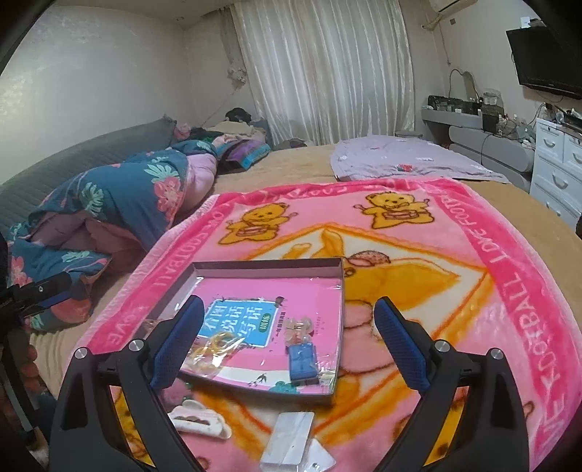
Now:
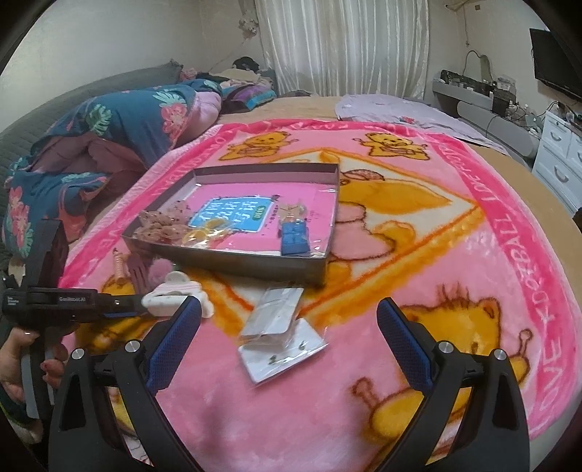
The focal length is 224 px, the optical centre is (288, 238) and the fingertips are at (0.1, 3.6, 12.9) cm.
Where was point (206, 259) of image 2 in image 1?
[218, 385]
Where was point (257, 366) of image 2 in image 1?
out of view
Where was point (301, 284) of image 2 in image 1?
[312, 407]
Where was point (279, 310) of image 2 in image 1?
[293, 440]
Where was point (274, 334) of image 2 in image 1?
[290, 464]
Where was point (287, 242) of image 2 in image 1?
[296, 370]
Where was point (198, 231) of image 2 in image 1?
[206, 349]
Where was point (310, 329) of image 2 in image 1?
[322, 448]
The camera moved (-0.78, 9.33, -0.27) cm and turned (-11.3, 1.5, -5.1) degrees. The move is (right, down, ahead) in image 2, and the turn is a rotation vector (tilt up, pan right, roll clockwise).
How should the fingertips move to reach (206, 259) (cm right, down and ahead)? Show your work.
Match in image 1: (218, 385)
Lens distortion: too large to triangulate
Depth by eye ≈ 23.2 cm
Right of the camera ≈ -8.9 cm
Down from the camera ≈ 2.3 cm
From the fingertips = (right, down, depth) − fingertips = (-8.9, 2.3, 23.2) − (0.1, 3.6, 12.9) = (-9.0, -1.3, 10.3) cm
Between the fingers? no
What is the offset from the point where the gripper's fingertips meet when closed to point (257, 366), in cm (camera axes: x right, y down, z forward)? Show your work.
Match in image 1: out of view, so can't triangulate
Depth by eye ≈ 15.0 cm
Right of the camera ≈ -2.4 cm
Down from the camera ≈ 9.8 cm
From the fingertips = (right, down, depth) − fingertips = (-2.4, 9.8, 15.0) − (0.1, 3.6, 12.9) = (-2.5, 6.2, 2.1) cm
Between the fingers? no
